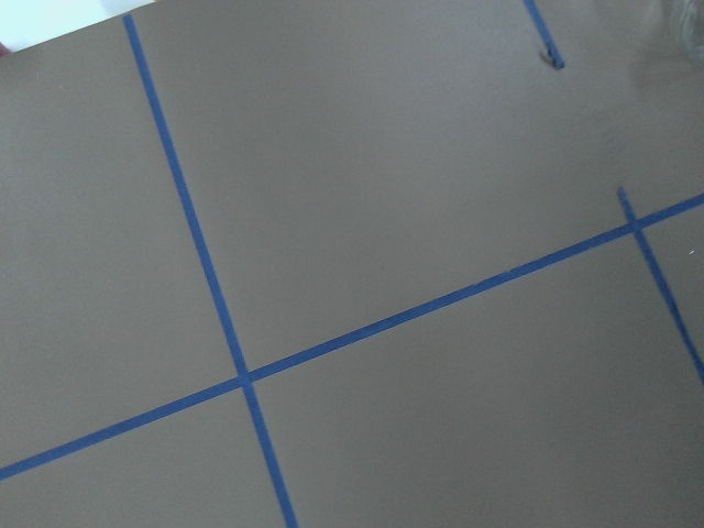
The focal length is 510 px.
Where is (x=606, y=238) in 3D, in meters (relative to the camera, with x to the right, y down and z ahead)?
(0.248, -0.027, 0.497)

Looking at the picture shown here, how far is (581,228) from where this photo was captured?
498 millimetres

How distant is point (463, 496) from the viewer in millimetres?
458

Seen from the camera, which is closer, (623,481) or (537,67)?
(623,481)

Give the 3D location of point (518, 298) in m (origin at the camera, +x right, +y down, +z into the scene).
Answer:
(0.159, 0.031, 0.487)

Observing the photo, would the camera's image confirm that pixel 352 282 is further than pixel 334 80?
No

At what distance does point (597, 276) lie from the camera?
1.610 feet

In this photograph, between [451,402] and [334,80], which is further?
[334,80]

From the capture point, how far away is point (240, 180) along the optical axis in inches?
19.82

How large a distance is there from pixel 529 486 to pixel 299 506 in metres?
0.207

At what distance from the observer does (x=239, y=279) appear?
1.600ft

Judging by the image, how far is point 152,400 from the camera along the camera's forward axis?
0.469 meters

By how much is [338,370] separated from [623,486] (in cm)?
27.8

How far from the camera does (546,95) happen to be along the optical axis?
0.520m

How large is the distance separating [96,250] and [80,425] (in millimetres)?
163

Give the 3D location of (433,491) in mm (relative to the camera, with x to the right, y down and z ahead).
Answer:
(74, 202, 459)

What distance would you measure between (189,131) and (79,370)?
251 mm

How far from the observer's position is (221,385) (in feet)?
1.547

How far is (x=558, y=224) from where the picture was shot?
49.9 centimetres

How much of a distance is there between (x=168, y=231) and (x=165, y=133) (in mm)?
101

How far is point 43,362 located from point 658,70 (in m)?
0.672
